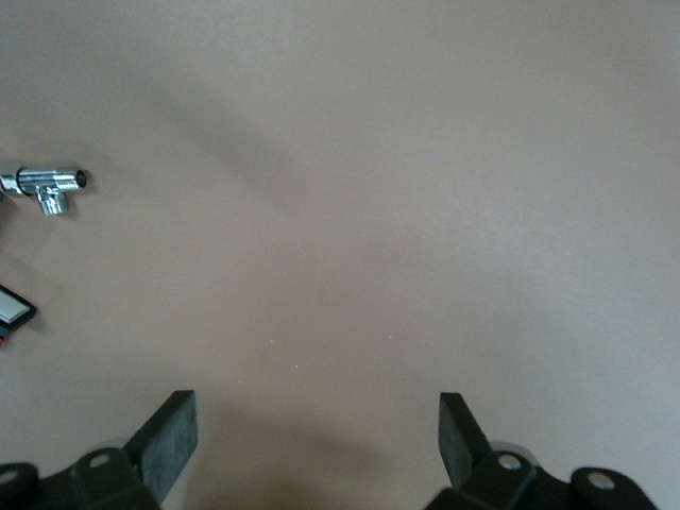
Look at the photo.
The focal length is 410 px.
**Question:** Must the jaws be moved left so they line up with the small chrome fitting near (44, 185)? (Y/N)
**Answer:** Y.

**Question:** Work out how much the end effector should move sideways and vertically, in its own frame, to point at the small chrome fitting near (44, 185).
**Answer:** 9.1 in left / 4.2 in up.

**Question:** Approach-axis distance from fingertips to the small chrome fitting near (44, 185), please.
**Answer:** About 6.9 in.

